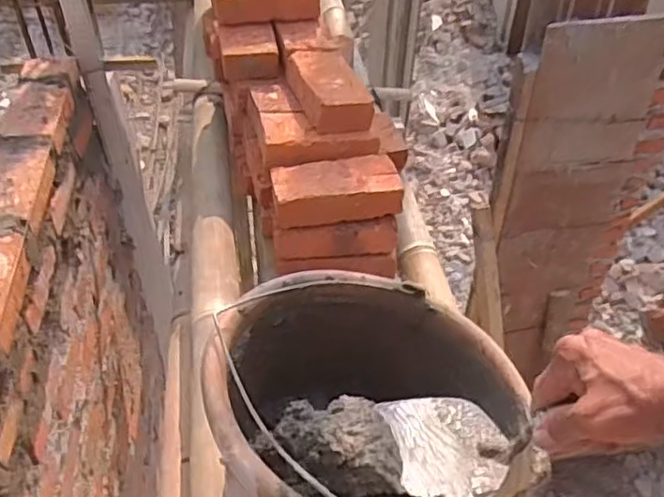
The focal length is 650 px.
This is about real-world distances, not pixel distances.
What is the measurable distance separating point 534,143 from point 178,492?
1.091 m

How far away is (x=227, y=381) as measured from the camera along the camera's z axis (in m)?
0.493

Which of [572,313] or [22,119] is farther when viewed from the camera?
[572,313]

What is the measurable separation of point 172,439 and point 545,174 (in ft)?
3.645

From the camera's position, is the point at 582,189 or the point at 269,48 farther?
the point at 582,189

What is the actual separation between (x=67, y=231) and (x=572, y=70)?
1016 mm

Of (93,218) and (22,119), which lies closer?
(22,119)

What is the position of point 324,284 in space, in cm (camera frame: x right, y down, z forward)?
(-0.6, 3.3, 59.4)

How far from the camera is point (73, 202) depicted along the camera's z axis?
960mm

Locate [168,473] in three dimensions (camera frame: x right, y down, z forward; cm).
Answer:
(-17.5, 24.0, 69.5)

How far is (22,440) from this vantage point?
690mm

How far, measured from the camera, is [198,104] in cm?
106.4

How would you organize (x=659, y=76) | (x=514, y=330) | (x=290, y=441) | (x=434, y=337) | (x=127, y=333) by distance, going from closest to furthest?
(x=290, y=441) → (x=434, y=337) → (x=127, y=333) → (x=659, y=76) → (x=514, y=330)

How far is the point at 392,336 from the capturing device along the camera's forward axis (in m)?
0.619

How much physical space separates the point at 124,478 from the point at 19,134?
1.883 feet

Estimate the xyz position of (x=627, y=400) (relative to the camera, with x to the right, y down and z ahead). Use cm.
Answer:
(19.3, 9.9, 42.3)

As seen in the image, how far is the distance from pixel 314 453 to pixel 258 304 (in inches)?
5.52

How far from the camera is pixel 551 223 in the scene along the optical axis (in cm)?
163.2

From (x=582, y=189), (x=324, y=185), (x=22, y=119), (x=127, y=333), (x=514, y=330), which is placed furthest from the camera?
(x=514, y=330)

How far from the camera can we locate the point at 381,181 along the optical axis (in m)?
0.779

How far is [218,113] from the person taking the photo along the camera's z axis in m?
1.032

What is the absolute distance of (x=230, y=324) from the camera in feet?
1.734

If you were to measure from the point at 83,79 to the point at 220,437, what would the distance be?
2.580 ft
